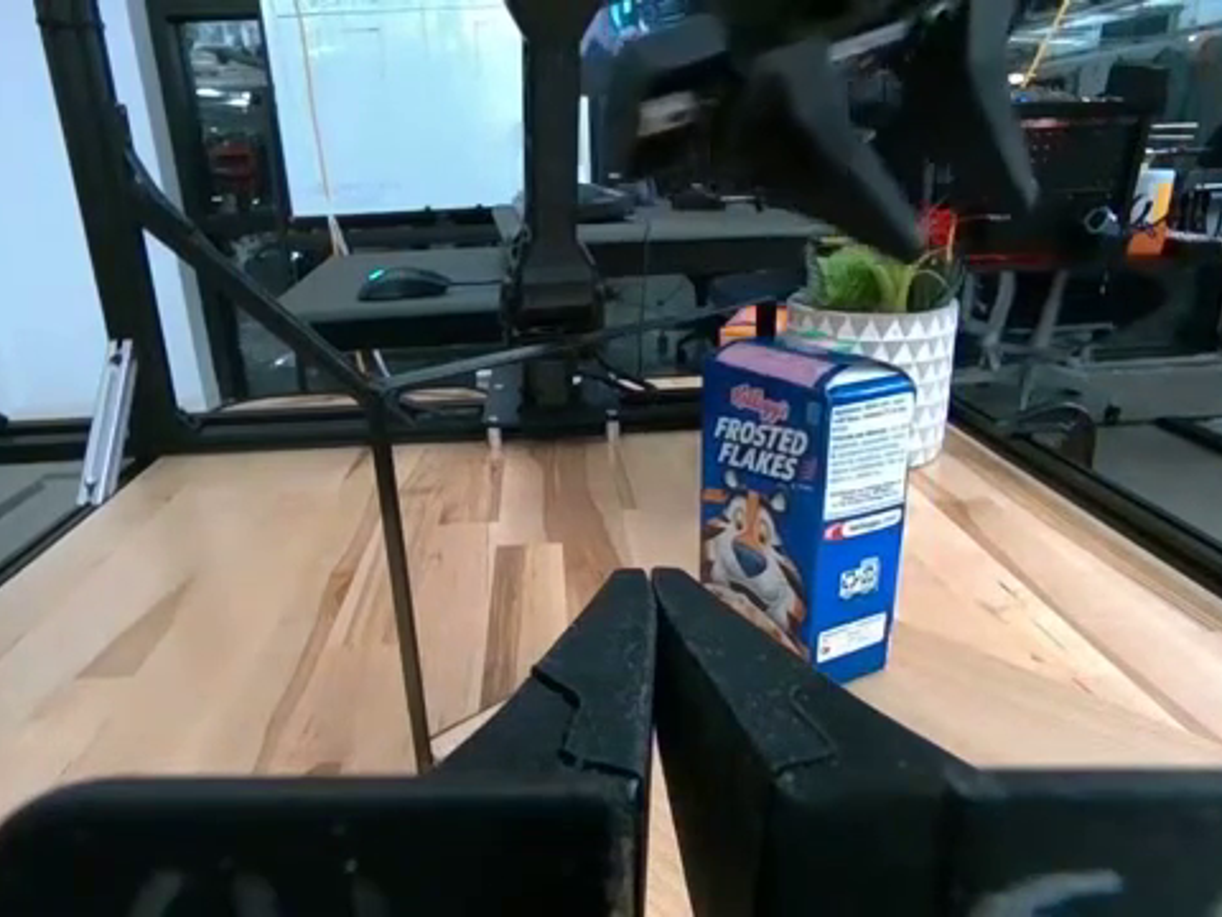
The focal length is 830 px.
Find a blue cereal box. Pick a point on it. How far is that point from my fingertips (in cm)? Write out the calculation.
Where the fingertips would meet: pixel (660, 602), depth ≈ 10.9 cm
Blue cereal box: pixel (808, 408), depth ≈ 28.5 cm
Forward = object depth - fingertip depth = 28.5 - 10.9 = 17.6 cm
Right of the fingertips ≈ 6.8 cm
Down from the fingertips ≈ -3.7 cm
Total distance = √(forward² + right² + down²) = √(17.6² + 6.8² + (-3.7)²) = 19.2 cm
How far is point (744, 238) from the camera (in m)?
1.09
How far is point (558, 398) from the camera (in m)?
0.77
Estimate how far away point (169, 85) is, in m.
3.39
